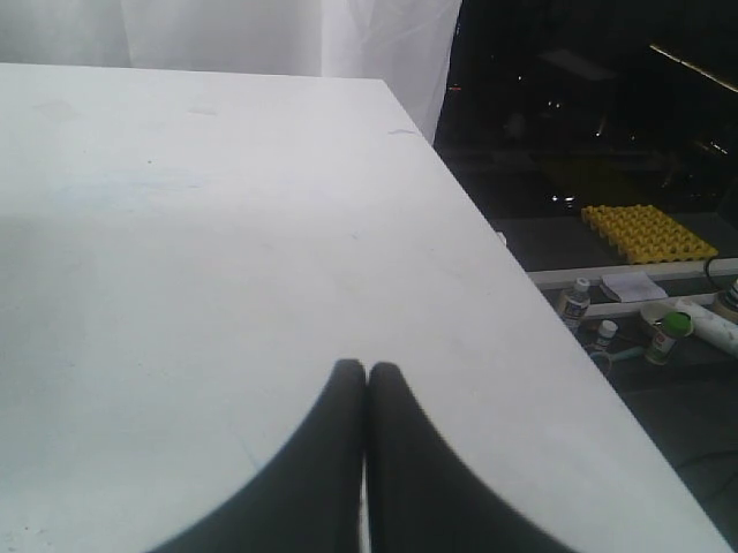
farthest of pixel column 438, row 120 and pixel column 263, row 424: Pixel column 438, row 120
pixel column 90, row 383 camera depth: 30.9 cm
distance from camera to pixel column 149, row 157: 51.5 cm
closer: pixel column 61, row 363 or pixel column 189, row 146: Pixel column 61, row 363
